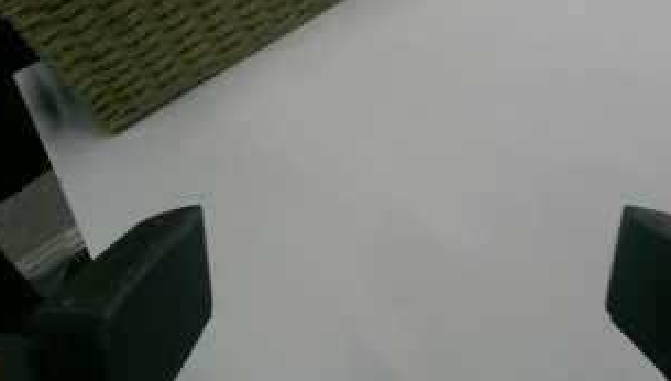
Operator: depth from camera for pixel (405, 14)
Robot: 15.5 in.
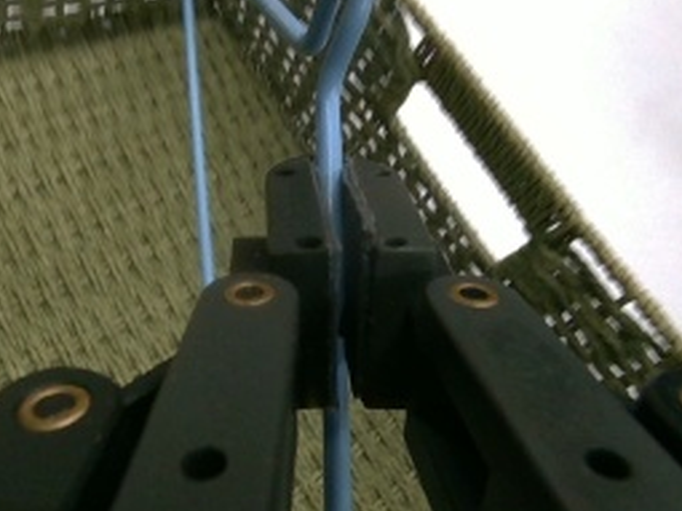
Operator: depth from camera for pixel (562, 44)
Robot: 18.7 in.
